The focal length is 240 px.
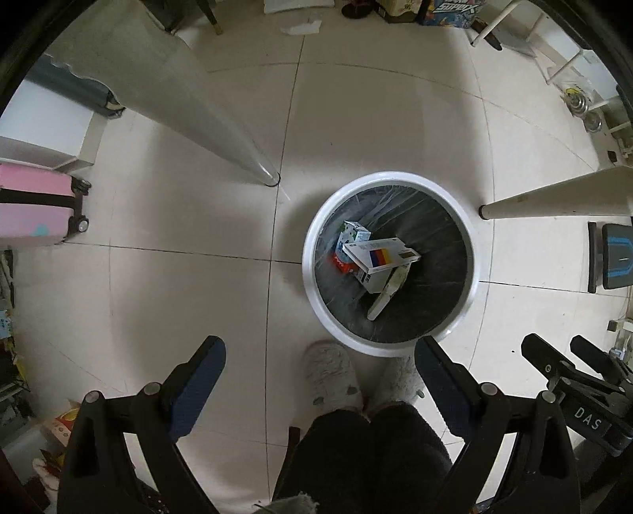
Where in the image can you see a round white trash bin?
(312,221)

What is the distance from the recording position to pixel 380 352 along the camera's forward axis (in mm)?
309

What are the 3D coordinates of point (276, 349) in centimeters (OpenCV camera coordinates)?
(-10.7, 20.5, 59.2)

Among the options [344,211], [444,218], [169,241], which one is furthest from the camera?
[169,241]

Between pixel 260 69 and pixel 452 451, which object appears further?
pixel 452 451

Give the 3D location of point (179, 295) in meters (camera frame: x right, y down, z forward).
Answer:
(-0.381, 0.074, 0.587)

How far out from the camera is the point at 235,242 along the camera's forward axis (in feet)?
1.874

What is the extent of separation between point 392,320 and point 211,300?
17.58 inches

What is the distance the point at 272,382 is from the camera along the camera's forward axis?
60.2cm

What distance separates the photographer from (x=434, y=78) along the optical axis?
1.672 feet

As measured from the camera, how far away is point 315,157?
55.0 cm

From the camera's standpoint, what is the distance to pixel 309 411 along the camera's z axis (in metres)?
0.608

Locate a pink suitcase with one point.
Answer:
(35, 206)

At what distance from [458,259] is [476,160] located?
16.83 inches

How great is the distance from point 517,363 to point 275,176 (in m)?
0.953

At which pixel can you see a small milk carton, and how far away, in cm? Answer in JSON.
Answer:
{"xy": [353, 233], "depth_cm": 43.9}

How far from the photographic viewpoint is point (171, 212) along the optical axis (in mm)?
569

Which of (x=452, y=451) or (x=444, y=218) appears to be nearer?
(x=444, y=218)

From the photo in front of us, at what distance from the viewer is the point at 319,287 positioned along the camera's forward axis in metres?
0.342

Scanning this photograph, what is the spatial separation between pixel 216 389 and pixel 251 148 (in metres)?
0.640
